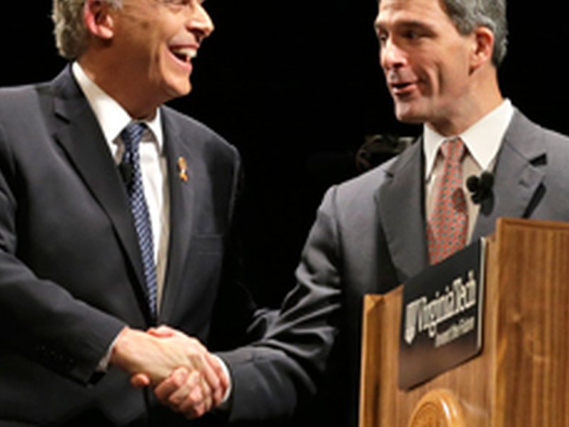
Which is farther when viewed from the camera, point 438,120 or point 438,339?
point 438,120

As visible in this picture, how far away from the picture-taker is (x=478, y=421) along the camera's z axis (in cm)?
363

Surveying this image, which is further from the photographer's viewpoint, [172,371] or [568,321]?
[172,371]

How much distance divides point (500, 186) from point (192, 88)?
340cm

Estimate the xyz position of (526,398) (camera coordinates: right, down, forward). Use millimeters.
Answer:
(356, 273, 3563)

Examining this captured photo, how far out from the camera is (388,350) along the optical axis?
174 inches

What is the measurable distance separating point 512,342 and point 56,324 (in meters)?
1.81

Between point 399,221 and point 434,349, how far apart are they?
1356 millimetres

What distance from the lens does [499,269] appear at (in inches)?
140

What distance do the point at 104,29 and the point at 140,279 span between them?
813 millimetres

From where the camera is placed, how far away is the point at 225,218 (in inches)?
242

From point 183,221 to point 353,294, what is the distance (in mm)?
547

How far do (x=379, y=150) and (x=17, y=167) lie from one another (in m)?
1.73

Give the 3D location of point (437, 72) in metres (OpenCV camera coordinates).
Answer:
(0.35, -0.32, 5.47)

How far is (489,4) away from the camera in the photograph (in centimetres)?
558

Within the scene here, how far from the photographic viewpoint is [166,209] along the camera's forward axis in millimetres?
5880

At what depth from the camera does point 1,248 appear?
5344 millimetres

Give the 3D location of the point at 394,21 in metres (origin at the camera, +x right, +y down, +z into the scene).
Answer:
(0.25, -0.44, 5.53)

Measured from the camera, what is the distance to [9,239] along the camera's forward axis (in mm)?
5395

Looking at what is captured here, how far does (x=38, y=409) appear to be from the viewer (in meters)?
5.33

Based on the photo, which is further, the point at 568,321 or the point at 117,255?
the point at 117,255
